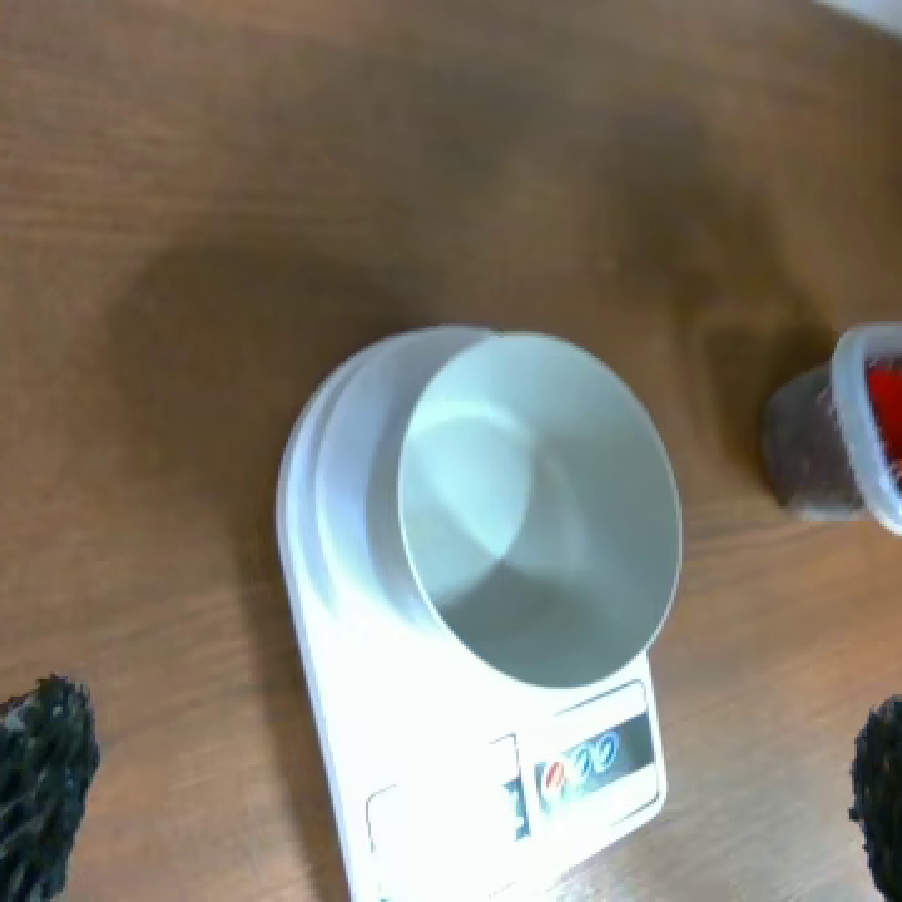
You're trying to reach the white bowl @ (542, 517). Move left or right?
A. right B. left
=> A
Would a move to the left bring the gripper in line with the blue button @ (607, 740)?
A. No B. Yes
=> A
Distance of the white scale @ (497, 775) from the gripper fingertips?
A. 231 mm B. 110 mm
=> A
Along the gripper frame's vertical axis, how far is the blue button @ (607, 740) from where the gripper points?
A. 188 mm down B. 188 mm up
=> A
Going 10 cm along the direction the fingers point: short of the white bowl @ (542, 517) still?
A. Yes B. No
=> A
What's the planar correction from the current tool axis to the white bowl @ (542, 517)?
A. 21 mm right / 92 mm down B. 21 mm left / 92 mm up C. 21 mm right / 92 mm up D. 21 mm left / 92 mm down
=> A
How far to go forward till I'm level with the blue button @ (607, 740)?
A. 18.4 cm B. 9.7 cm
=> A
